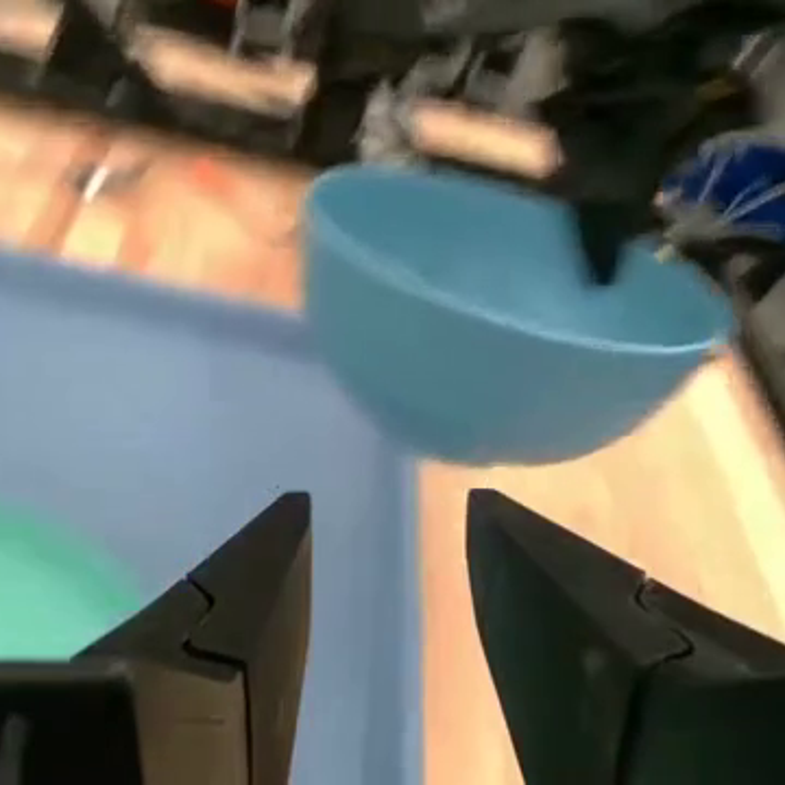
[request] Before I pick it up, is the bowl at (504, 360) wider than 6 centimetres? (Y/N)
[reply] Y.
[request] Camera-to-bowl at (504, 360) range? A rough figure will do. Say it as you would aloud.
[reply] Nineteen centimetres.
